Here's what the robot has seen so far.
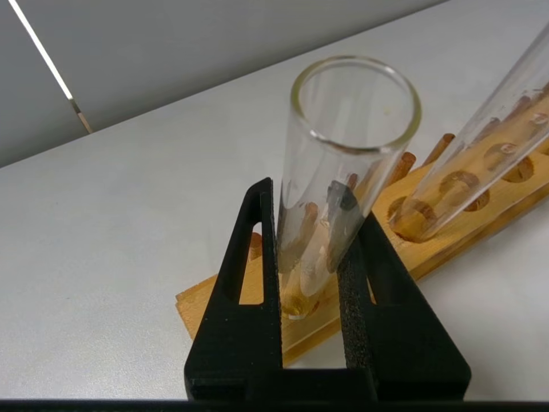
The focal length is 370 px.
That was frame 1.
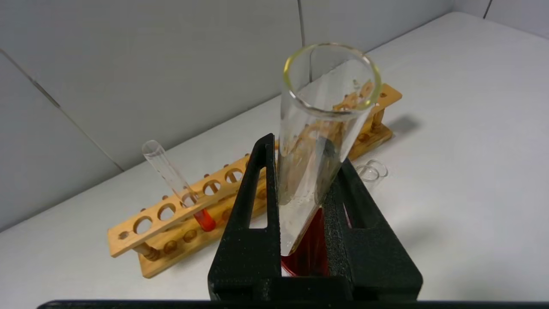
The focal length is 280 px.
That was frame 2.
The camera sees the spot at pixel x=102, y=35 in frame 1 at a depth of 0.244 meters.
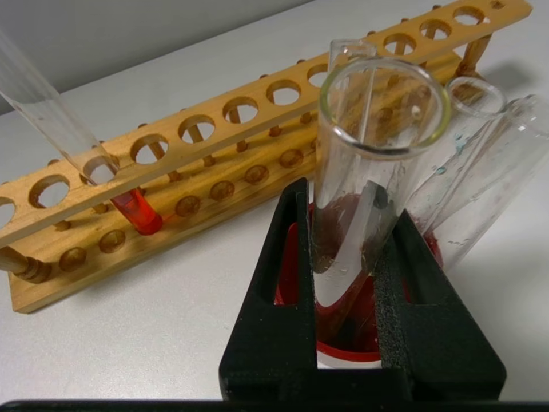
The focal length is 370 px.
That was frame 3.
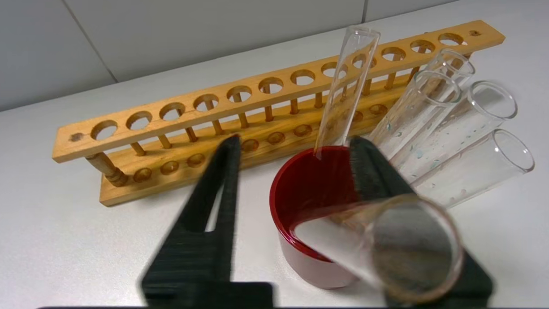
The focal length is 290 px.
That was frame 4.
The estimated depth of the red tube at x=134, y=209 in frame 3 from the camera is 0.251 meters.
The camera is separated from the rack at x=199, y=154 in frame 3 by 0.220 meters.
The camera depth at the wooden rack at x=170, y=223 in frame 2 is 0.315 meters.
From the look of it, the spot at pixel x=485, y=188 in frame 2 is 0.360 meters from the camera.
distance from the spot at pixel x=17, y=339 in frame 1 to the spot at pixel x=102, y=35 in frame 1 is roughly 0.198 meters
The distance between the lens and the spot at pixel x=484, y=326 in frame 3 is 0.230 meters.
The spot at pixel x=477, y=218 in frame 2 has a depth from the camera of 0.338 meters.
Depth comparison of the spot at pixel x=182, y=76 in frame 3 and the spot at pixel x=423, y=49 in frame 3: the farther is the spot at pixel x=182, y=76 in frame 3.
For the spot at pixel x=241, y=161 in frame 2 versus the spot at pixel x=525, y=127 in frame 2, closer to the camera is the spot at pixel x=241, y=161 in frame 2.
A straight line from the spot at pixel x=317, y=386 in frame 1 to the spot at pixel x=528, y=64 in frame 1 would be 0.086 meters long.
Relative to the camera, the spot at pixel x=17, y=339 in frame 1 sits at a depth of 0.210 meters.
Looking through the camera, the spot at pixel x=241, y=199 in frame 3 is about 0.285 meters away.
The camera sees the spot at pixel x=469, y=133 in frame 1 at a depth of 0.109 meters.
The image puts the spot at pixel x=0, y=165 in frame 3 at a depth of 0.350 meters.
